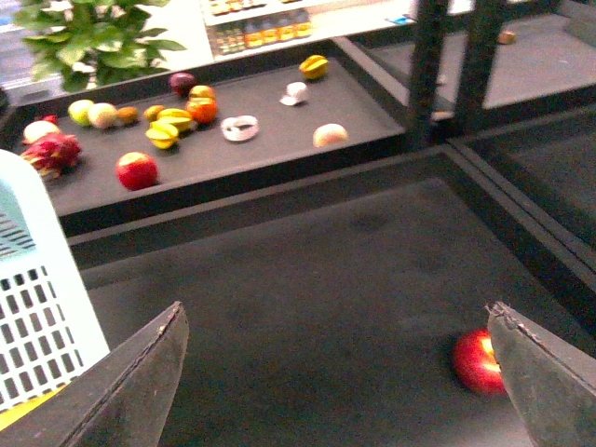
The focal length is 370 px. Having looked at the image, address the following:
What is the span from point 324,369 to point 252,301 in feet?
0.559

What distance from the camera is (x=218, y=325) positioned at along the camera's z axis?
1.992ft

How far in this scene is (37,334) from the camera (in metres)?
0.404

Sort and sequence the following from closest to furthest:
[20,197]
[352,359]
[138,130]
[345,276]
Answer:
[20,197] → [352,359] → [345,276] → [138,130]

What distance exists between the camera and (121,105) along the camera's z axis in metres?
1.305

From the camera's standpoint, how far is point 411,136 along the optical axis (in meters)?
0.788

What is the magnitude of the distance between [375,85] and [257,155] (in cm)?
40.5

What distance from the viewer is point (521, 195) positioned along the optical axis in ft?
2.155

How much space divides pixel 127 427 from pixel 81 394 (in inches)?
0.48

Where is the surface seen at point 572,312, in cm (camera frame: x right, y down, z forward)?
(40.8, 12.6, 54.7)

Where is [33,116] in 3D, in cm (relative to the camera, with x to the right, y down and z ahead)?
(-91.4, -38.4, 126.7)

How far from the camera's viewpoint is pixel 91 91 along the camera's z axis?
1.273 meters

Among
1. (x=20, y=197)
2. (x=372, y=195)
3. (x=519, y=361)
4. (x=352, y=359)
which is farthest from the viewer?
(x=372, y=195)

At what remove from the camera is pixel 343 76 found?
122.4 cm

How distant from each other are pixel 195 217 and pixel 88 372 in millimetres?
682

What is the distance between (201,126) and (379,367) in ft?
2.828

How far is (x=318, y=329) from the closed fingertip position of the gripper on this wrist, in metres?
0.502

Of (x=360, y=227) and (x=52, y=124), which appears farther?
(x=52, y=124)

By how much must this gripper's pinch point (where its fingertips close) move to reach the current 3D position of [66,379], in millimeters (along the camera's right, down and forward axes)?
(-256, 140, 292)

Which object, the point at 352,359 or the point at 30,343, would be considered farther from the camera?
the point at 352,359

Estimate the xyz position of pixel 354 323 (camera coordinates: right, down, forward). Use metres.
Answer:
(0.087, 0.150, 0.582)

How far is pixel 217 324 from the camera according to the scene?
0.607m

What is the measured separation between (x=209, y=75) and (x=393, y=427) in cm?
123.8

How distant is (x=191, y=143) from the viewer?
1.036m

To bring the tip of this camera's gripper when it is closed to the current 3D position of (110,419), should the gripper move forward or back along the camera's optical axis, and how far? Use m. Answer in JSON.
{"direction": "back", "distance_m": 0.034}

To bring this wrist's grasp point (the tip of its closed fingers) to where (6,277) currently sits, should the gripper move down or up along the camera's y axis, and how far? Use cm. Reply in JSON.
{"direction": "down", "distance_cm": 3.2}

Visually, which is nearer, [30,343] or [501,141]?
[30,343]
